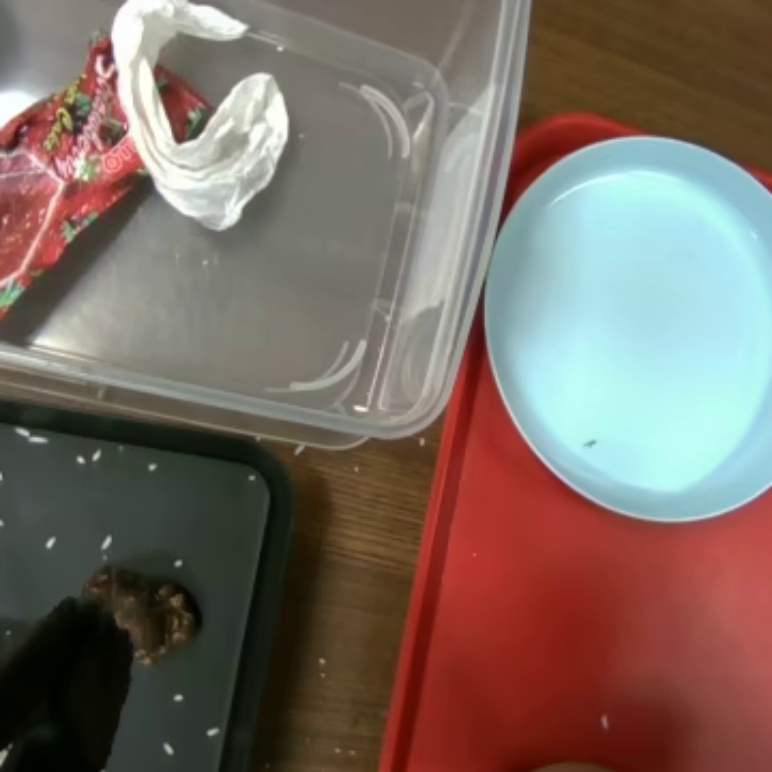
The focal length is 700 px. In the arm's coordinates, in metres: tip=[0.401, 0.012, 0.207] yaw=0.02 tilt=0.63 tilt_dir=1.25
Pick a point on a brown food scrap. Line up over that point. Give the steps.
Brown food scrap: at (151, 603)
Going straight down, the gripper lands at: (340, 531)
Gap right in the picture ~ -0.073 m
Gap up in the picture ~ -0.027 m
Picture right, in the arm's axes = (cos(yaw), sin(yaw)) = (cos(0.02), sin(0.02)) = (1.000, 0.020)
Picture up, in the arm's axes = (-sin(yaw), cos(yaw)) = (-0.020, 1.000)
Move = gap right * picture right + gap up * picture up = -0.073 * (1.000, 0.020) + (-0.027) * (-0.020, 1.000) = (-0.072, -0.028) m
New position = tip + move = (0.401, 0.012) + (-0.072, -0.028) = (0.329, -0.016) m
Length of the move = sqrt((-0.072)**2 + (-0.028)**2) = 0.077 m
Lined up before the move (within 0.02 m)? 0.077 >= 0.02, so no
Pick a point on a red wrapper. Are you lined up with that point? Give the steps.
Red wrapper: at (61, 168)
Going straight down, the gripper lands at: (340, 531)
Gap right in the picture ~ -0.115 m
Gap up in the picture ~ 0.142 m
Picture right, in the arm's axes = (cos(yaw), sin(yaw)) = (cos(0.02), sin(0.02)) = (1.000, 0.020)
Picture up, in the arm's axes = (-sin(yaw), cos(yaw)) = (-0.020, 1.000)
Move = gap right * picture right + gap up * picture up = -0.115 * (1.000, 0.020) + 0.142 * (-0.020, 1.000) = (-0.118, 0.140) m
New position = tip + move = (0.401, 0.012) + (-0.118, 0.140) = (0.283, 0.152) m
Length of the move = sqrt((-0.118)**2 + 0.140**2) = 0.183 m
Lined up (within 0.02 m)? 0.183 >= 0.02, so no
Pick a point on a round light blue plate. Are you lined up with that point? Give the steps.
Round light blue plate: at (657, 320)
Going straight down, the gripper lands at: (340, 531)
Gap right in the picture ~ 0.154 m
Gap up in the picture ~ 0.102 m
Picture right, in the arm's axes = (cos(yaw), sin(yaw)) = (cos(0.02), sin(0.02)) = (1.000, 0.020)
Picture up, in the arm's axes = (-sin(yaw), cos(yaw)) = (-0.020, 1.000)
Move = gap right * picture right + gap up * picture up = 0.154 * (1.000, 0.020) + 0.102 * (-0.020, 1.000) = (0.152, 0.105) m
New position = tip + move = (0.401, 0.012) + (0.152, 0.105) = (0.553, 0.117) m
Length of the move = sqrt(0.152**2 + 0.105**2) = 0.185 m
Lined up (within 0.02 m)? 0.185 >= 0.02, so no
